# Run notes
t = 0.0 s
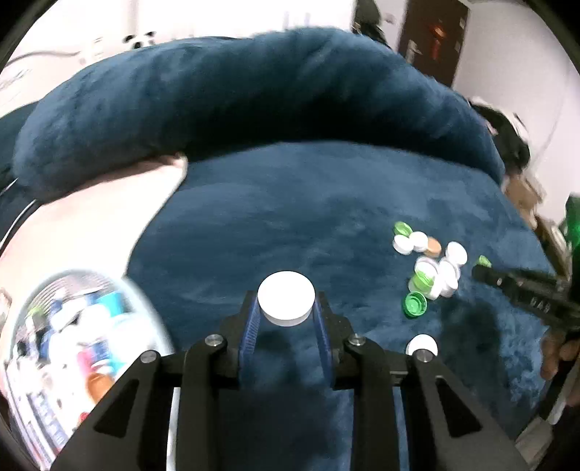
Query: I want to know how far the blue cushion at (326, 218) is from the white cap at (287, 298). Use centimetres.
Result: 23.6 centimetres.
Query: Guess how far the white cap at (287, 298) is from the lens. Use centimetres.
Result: 11.6 centimetres.
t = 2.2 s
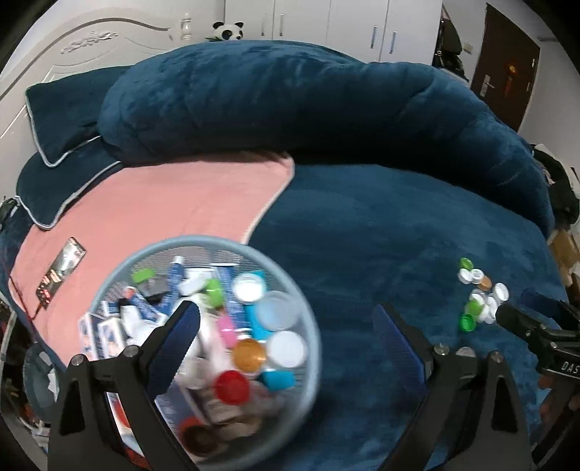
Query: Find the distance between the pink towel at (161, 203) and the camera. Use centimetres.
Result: 39.4 centimetres.
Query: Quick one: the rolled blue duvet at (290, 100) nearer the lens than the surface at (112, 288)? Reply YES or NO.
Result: NO.
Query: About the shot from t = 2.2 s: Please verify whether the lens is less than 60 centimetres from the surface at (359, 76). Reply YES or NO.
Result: YES.
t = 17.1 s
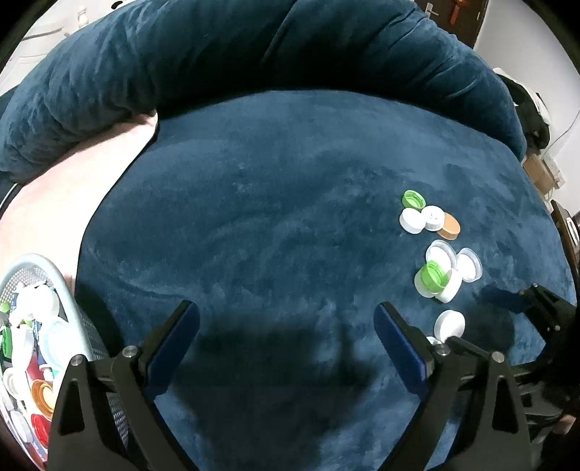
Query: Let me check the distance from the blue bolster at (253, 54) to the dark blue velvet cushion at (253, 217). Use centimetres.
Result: 30.7 centimetres.
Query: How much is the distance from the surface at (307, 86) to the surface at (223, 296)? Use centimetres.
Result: 43.5 centimetres.
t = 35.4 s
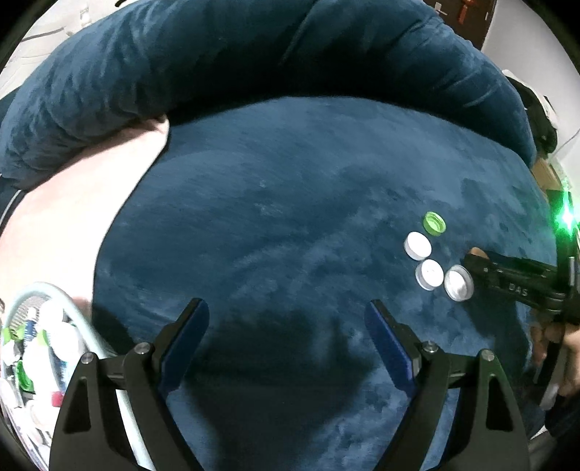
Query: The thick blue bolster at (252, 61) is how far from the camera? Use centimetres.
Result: 27.7 centimetres.
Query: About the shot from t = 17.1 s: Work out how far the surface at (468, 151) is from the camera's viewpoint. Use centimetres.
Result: 35.1 centimetres.
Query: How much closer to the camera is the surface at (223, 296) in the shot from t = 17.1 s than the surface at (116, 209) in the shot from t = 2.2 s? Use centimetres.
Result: 19.8 centimetres.
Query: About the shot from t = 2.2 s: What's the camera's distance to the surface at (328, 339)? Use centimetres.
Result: 24.9 centimetres.
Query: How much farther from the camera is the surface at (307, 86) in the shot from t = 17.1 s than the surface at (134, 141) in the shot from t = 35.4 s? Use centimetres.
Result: 7.4 centimetres.
